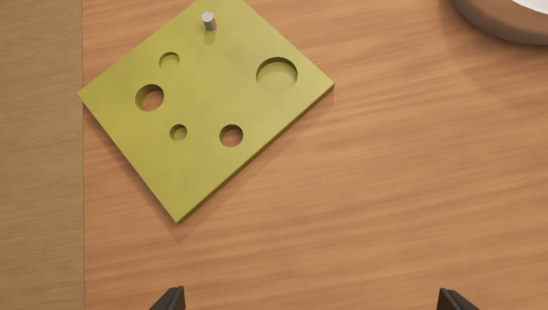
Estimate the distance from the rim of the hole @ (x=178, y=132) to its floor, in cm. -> approx. 0.7 cm
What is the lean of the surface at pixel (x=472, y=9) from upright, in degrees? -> approx. 20°
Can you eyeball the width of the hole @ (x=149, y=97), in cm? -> approx. 2.0 cm
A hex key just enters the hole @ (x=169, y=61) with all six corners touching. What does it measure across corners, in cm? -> approx. 1.5 cm
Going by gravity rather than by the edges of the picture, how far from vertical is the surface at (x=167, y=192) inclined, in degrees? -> approx. 90°
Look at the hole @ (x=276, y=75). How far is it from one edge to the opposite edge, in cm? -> approx. 2.8 cm
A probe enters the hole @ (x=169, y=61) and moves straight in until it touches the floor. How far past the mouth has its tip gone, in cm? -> approx. 0.3 cm
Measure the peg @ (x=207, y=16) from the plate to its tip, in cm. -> approx. 0.9 cm
